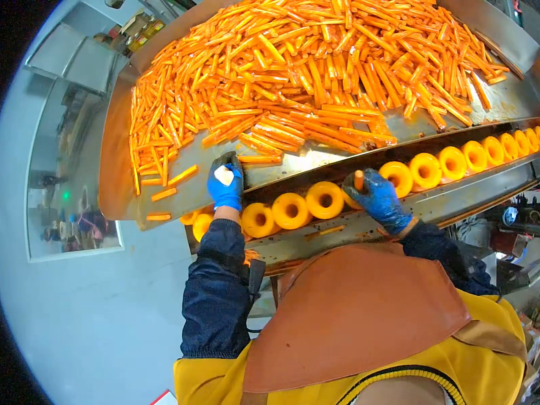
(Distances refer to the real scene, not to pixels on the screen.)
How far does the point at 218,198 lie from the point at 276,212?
0.464 feet

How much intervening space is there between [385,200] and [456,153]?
0.836 feet

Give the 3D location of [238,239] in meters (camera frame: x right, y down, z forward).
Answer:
(-0.061, 0.069, 0.387)

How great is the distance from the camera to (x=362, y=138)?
382 millimetres

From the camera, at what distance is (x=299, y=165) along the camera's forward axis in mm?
456

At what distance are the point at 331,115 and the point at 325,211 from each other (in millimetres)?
216

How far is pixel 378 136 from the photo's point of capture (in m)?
0.37

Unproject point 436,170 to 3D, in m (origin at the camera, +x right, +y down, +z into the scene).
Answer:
(0.386, -0.081, 0.369)

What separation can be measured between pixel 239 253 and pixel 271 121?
0.30 meters

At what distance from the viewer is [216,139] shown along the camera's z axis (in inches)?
20.84

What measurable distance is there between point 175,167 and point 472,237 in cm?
160.4

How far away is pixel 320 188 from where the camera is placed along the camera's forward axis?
0.46 metres

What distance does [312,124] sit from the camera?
414 millimetres

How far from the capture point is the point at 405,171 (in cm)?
39.1

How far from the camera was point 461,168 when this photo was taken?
0.34 metres

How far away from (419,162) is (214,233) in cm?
46.7

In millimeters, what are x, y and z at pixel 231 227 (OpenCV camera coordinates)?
(-74, 47, 396)

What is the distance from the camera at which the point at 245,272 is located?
35.2cm
